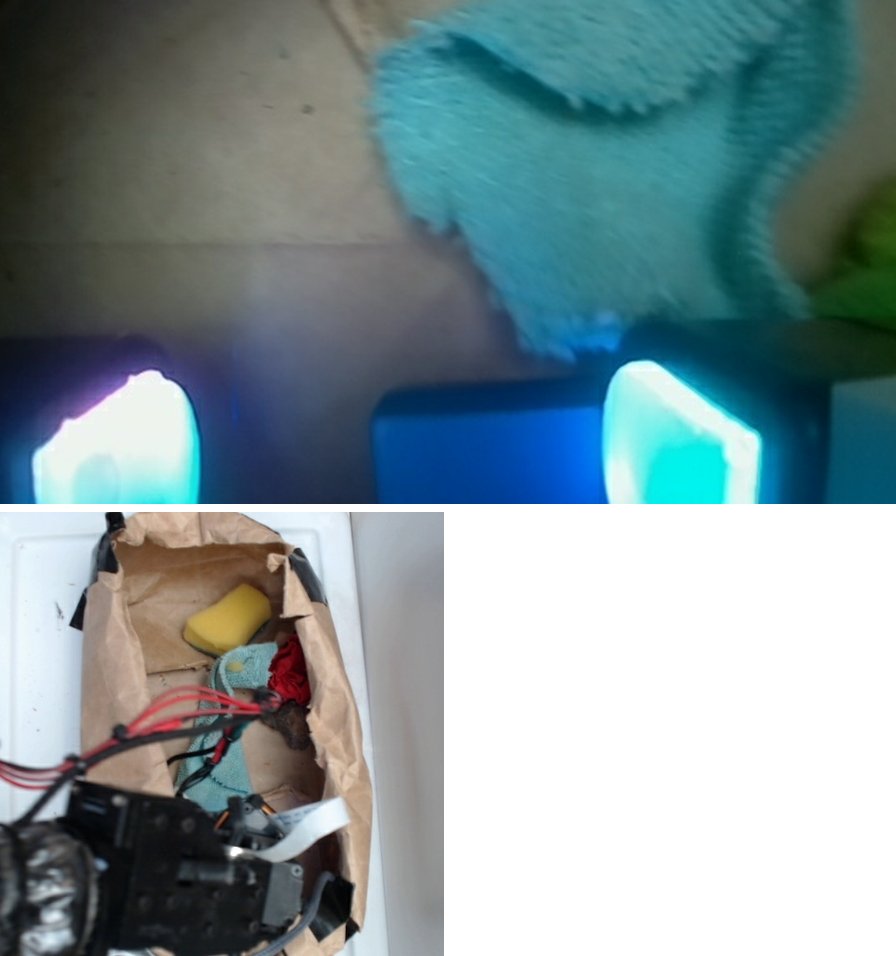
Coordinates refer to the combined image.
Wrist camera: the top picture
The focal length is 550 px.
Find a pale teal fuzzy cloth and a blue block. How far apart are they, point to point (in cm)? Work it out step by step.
Pale teal fuzzy cloth: at (634, 138), depth ≈ 9.4 cm
Blue block: at (493, 480), depth ≈ 8.5 cm
Offset across the image ≈ 6.1 cm
Depth offset = 9.4 − 8.5 = 0.9 cm
Total distance = √(offset across the image² + depth offset²) = √(6.1² + 0.9²) = 6.2 cm
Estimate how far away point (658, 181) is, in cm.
9.3
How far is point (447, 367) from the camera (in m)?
0.102
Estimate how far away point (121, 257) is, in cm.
11.1
